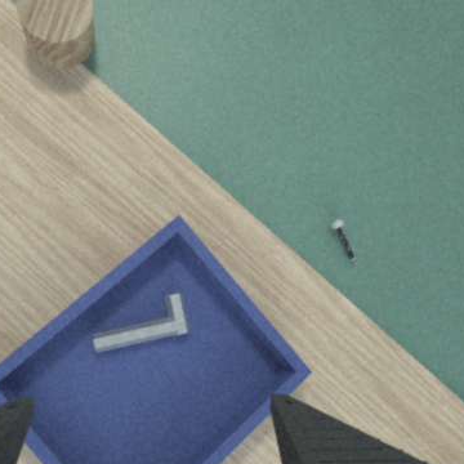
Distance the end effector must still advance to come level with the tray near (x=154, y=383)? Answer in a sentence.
Depth-wise, along the approach, the tray near (x=154, y=383) lies in front of the fingers by 9.2 centimetres.

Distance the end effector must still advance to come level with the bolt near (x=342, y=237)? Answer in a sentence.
Depth-wise, along the approach, the bolt near (x=342, y=237) lies in front of the fingers by 13.6 centimetres.

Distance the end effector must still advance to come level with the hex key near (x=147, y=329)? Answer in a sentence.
Depth-wise, along the approach, the hex key near (x=147, y=329) lies in front of the fingers by 9.5 centimetres.

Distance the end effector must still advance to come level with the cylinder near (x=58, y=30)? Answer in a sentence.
Depth-wise, along the approach, the cylinder near (x=58, y=30) lies in front of the fingers by 13.2 centimetres.

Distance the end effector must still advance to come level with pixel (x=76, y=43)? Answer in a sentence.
Depth-wise, along the approach, pixel (x=76, y=43) lies in front of the fingers by 13.7 centimetres.

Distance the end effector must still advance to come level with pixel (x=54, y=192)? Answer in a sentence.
Depth-wise, along the approach, pixel (x=54, y=192) lies in front of the fingers by 12.6 centimetres.

